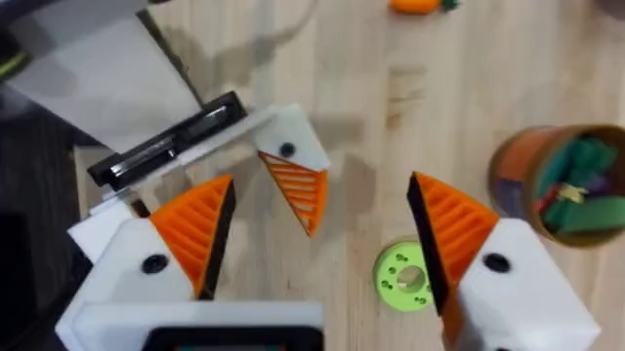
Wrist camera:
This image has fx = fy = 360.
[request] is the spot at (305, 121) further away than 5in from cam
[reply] Yes.
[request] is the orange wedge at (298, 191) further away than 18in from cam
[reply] No.
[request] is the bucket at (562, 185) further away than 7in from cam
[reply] Yes.
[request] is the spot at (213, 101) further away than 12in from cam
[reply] No.
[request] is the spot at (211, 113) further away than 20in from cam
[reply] No.
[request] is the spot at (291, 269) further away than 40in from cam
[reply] No.
